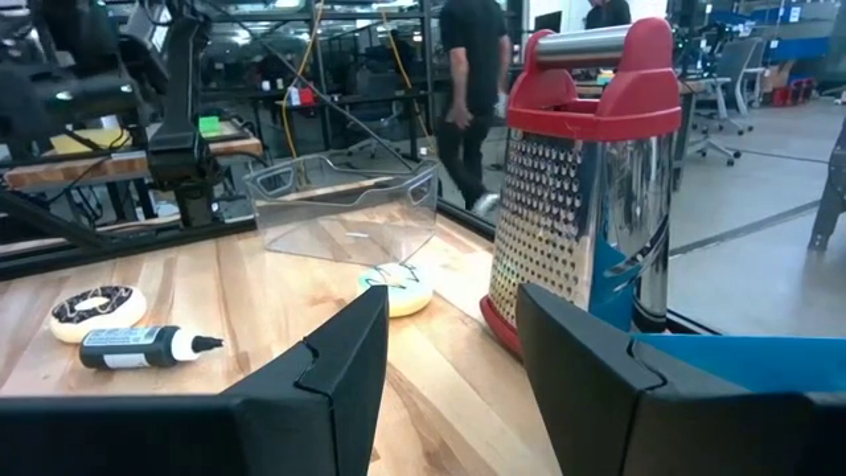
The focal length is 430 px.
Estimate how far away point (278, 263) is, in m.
0.58
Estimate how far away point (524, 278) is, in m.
0.34
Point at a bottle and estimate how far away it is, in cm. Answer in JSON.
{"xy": [124, 348], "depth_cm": 37.1}
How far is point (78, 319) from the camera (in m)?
0.42
